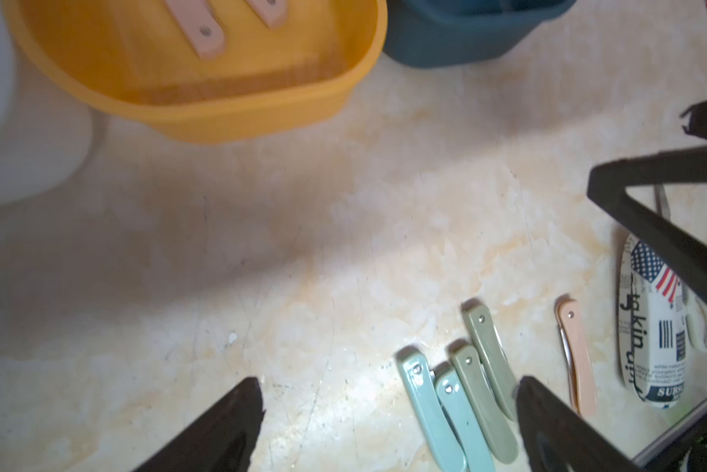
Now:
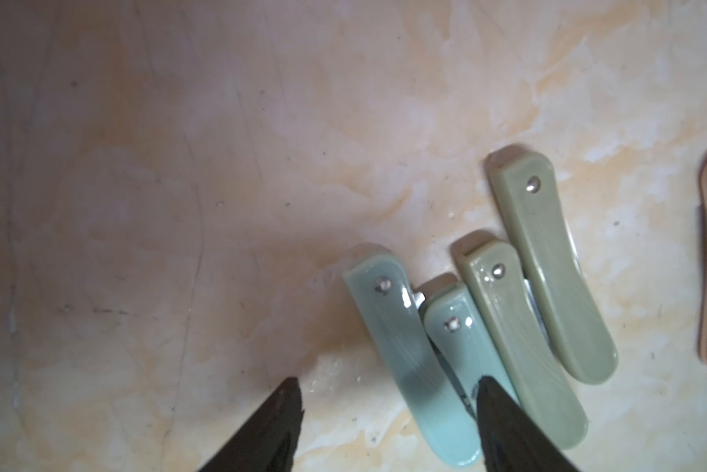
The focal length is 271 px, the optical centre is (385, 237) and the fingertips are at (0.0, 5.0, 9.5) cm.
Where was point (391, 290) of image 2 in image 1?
[419, 371]
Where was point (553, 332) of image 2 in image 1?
[496, 393]
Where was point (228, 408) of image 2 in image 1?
[330, 445]
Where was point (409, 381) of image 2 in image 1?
[428, 422]
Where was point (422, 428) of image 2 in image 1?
[434, 452]
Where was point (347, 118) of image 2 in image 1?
[401, 288]
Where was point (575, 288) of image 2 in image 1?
[505, 369]
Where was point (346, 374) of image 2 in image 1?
[393, 421]
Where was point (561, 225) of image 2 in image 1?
[495, 337]
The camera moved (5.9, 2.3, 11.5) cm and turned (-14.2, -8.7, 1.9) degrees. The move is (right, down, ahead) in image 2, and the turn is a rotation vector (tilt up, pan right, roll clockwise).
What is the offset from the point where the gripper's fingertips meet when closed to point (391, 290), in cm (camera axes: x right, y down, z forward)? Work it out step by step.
Same point in image 1: (419, 371)
Lens distortion: small
With the camera's turn undone = (419, 371) rotated by (14.2, 8.7, -1.9) degrees = (461, 296)
Parallax in x = 461 - 391 = 70 px
Pixels from centre = 461 - 385 = 76 px
Depth = (focal length * move right - pixels from centre * move ahead) / parallax = (271 * 5.9 - 76 * 11.5) / 70 = (1598.9 - 874) / 70 = 724.9 / 70 = 10.4 cm
Right of the camera = (x - centre x) * depth / focal length = (391 - 385) * 10.4 / 271 = 0.2 cm
Down from the camera = (y - centre y) * depth / focal length = (290 - 237) * 10.4 / 271 = 2.0 cm
Offset = (right, down, depth) - fingertips = (0.2, 2.0, 10.4) - (0.0, 5.0, 9.5) = (0.2, -3.0, 0.9) cm
Between the fingers? no
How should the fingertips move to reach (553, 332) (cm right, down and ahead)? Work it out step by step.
Same point in image 1: (496, 393)
Lens distortion: small, but non-square pixels can throw off triangulation
Depth by eye ≈ 11.1 cm
Right of the camera ≈ 6.9 cm
Down from the camera ≈ 3.6 cm
Offset = (right, down, depth) - fingertips = (6.9, 3.6, 11.1) - (0.0, 5.0, 9.5) = (6.9, -1.4, 1.6) cm
Between the fingers? no
